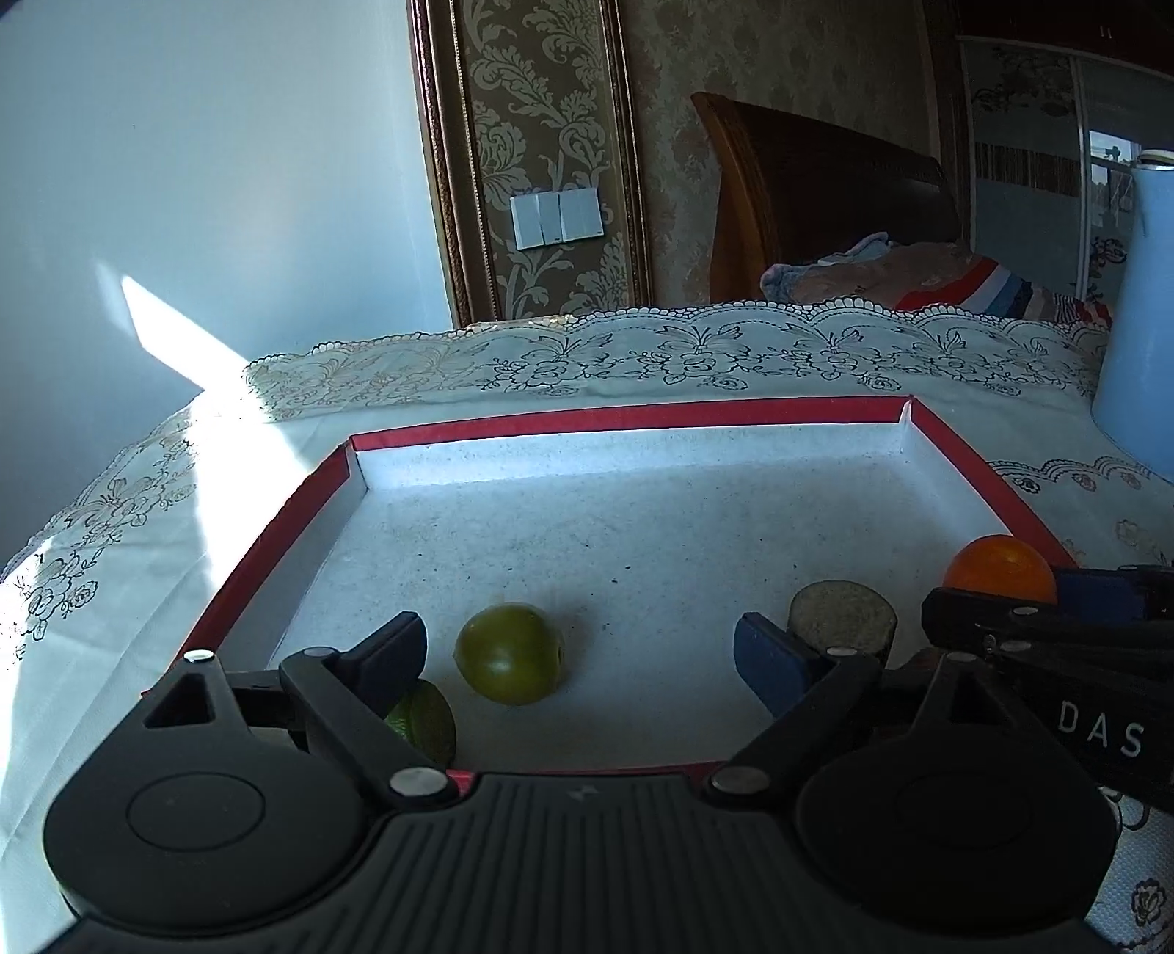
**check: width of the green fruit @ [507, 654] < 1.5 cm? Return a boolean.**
False

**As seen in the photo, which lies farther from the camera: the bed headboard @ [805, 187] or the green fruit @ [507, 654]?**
It's the bed headboard.

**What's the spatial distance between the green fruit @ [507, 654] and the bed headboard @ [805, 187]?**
roughly 136.5 cm

